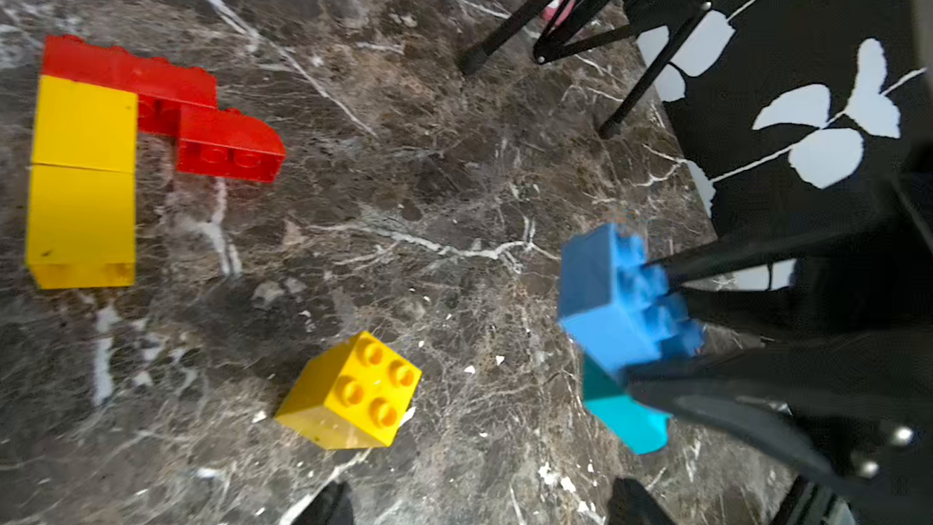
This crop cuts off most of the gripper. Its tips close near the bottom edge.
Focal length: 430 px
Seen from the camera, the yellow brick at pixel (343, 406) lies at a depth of 0.162 metres.
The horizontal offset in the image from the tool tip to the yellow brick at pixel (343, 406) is 0.050 metres left.
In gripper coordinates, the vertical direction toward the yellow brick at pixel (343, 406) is down.
